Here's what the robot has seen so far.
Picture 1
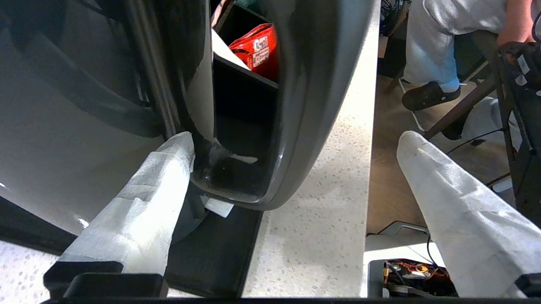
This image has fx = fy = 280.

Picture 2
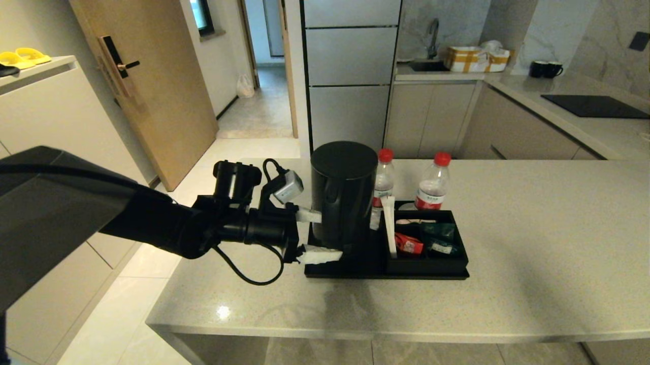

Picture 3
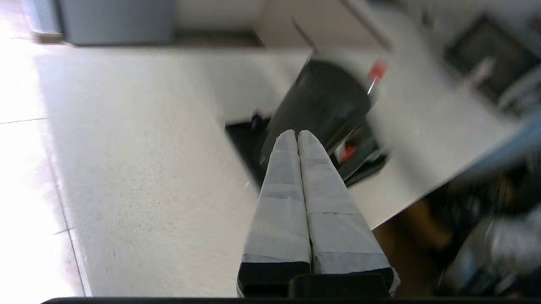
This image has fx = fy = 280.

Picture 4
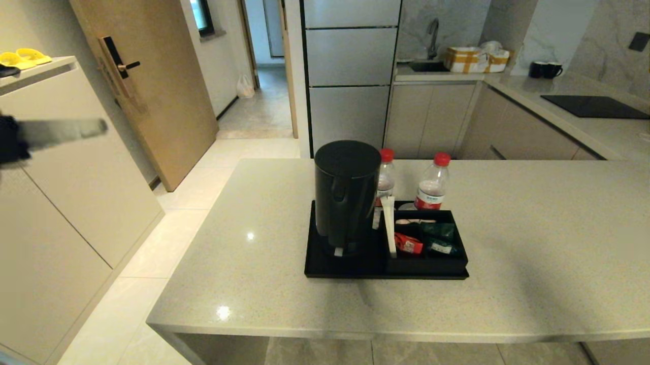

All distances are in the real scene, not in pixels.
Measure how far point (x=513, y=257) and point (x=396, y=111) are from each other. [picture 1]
The distance is about 159.0 centimetres.
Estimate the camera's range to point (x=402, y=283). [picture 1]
Point (x=402, y=283) sits about 90.9 centimetres away.
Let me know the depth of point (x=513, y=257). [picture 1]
7.4 centimetres.
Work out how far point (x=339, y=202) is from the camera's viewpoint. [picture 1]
It's about 30.2 centimetres away.
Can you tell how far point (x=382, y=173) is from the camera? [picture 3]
Depth: 77.7 centimetres.
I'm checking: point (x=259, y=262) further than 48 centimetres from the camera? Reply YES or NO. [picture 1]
NO
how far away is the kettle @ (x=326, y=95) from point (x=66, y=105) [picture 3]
That's roughly 49.5 centimetres.
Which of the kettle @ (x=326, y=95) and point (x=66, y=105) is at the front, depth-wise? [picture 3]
The kettle @ (x=326, y=95) is in front.
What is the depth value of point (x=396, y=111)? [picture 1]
152.1 centimetres.
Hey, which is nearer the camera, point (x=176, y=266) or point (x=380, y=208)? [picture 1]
Point (x=176, y=266) is the nearer one.
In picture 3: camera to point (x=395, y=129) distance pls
Roughly 92.8 centimetres.
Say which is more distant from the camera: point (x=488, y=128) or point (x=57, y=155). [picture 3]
Point (x=488, y=128) is further away.
